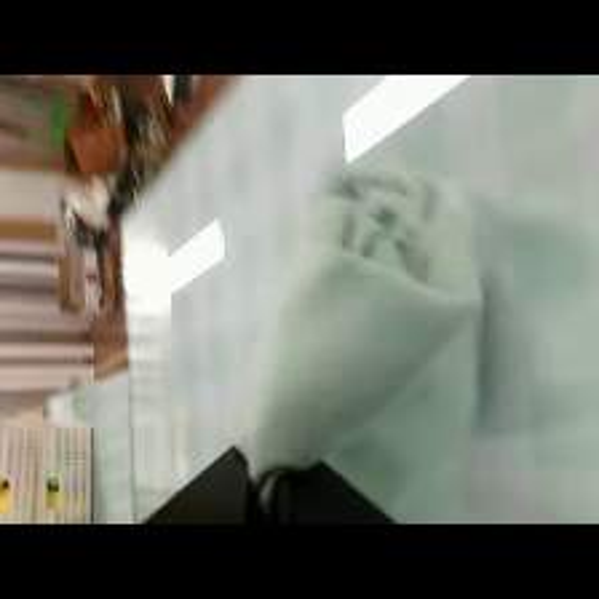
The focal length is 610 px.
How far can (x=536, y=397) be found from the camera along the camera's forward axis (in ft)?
0.94

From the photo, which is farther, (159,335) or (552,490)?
(159,335)

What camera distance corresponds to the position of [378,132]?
1.249ft

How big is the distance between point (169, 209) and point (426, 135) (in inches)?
17.43

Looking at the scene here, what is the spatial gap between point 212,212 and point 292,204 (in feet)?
0.52

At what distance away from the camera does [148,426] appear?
79.4cm

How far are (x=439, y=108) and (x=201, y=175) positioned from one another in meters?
0.35

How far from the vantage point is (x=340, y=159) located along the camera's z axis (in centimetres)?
42.1

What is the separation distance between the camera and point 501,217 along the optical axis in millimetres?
298

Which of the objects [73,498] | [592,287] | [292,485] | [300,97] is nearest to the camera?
[292,485]

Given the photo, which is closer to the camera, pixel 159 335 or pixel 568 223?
pixel 568 223

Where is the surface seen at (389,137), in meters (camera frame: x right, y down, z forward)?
(0.078, -0.118, 0.372)

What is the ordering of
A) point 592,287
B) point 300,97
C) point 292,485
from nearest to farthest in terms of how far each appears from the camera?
1. point 292,485
2. point 592,287
3. point 300,97

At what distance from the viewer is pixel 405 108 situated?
0.36 m

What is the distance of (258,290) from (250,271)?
0.090ft

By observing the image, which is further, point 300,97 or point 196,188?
point 196,188

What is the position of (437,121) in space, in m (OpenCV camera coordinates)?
(0.097, -0.115, 0.335)

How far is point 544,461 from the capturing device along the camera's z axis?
0.932 ft

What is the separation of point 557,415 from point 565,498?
0.04m

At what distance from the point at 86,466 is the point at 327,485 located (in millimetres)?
1001

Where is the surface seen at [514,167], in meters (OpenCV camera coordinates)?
(0.121, -0.079, 0.291)

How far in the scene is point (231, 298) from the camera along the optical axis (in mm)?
584

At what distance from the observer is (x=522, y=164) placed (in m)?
0.29
